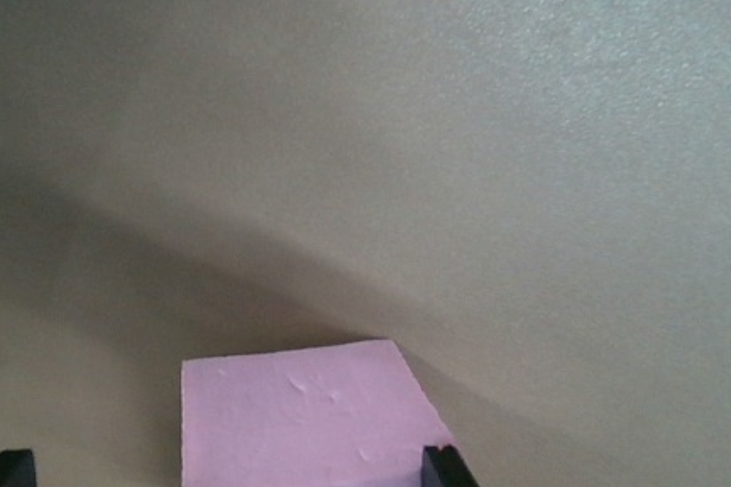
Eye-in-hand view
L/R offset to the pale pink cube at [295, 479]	right 1.5 cm
